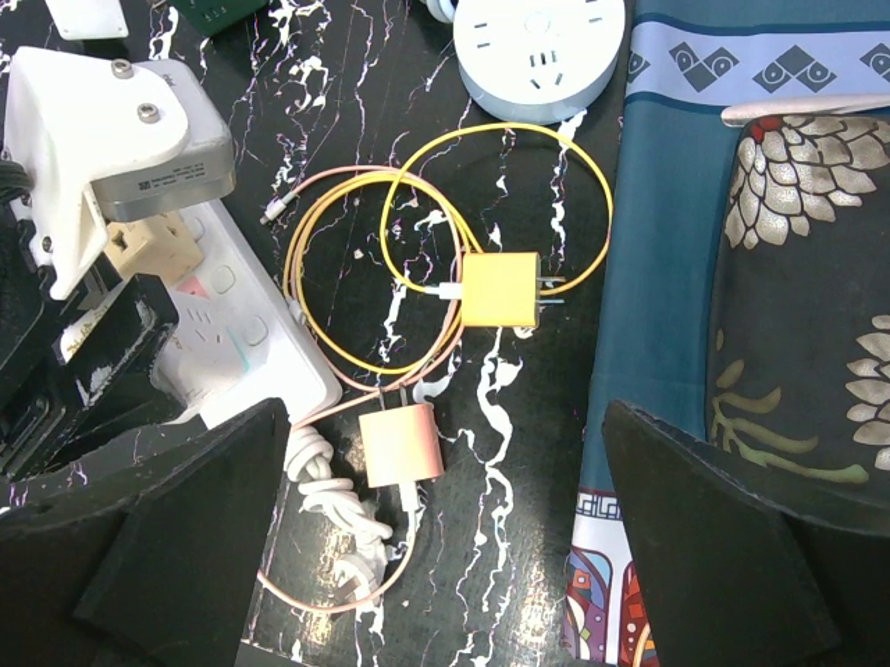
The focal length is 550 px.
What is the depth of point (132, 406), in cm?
23.6
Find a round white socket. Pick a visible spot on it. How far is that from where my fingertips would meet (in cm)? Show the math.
Where the fingertips would meet: at (444, 410), depth ≈ 14.9 cm
Round white socket: at (536, 59), depth ≈ 31.7 cm
Ahead = object depth - fingertip depth = 31.7 - 14.9 = 16.8 cm
Right of the fingertips ≈ 5.2 cm
Down from the fingertips ≈ -18.4 cm
Total distance = sqrt(ahead^2 + right^2 + down^2) = sqrt(16.8^2 + 5.2^2 + (-18.4)^2) = 25.5 cm
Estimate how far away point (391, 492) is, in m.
0.331
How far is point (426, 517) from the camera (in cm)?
32.6
